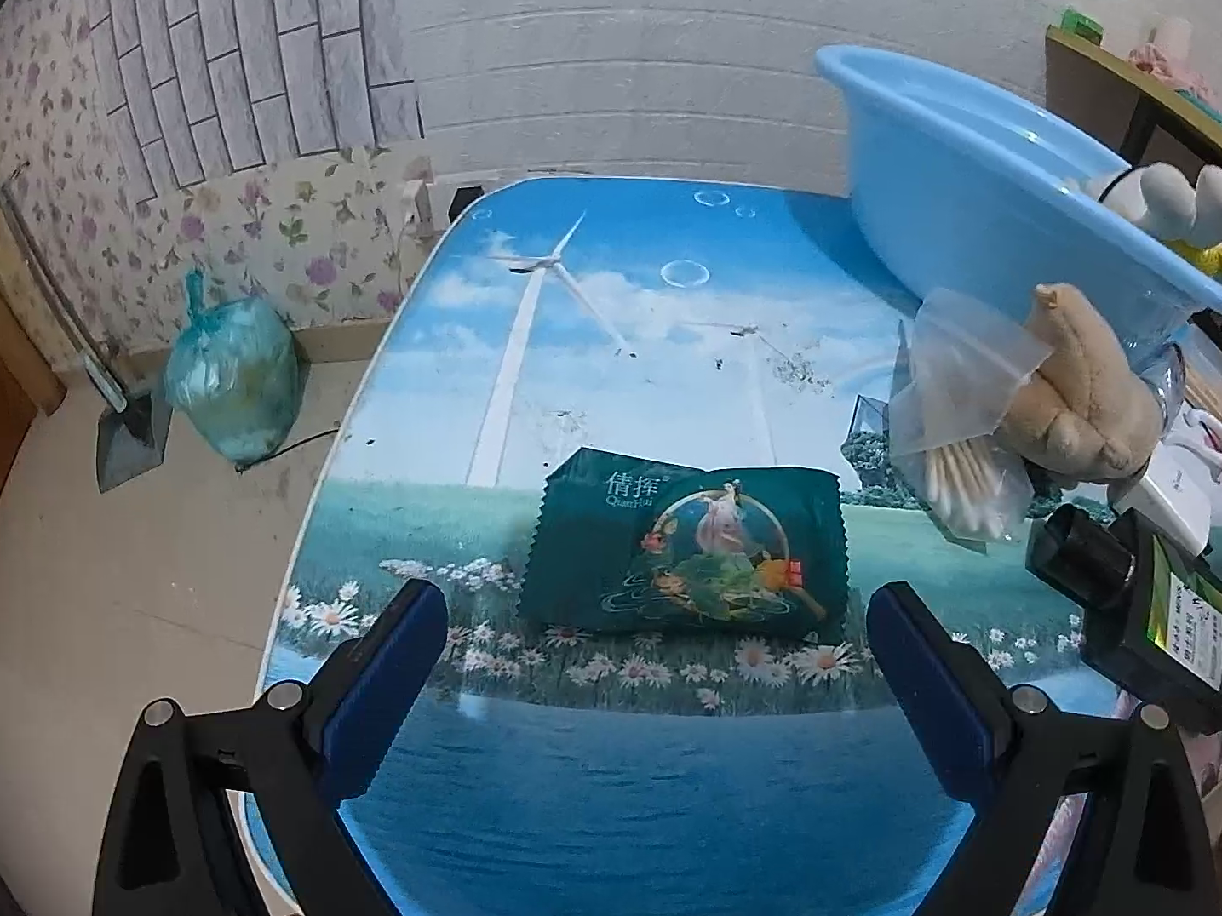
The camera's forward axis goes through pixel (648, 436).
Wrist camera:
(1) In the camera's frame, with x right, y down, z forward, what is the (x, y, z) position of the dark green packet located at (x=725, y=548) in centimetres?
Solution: (1.8, 2.9, 13.0)
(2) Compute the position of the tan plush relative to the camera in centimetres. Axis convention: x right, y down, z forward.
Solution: (11.8, -0.5, 10.8)
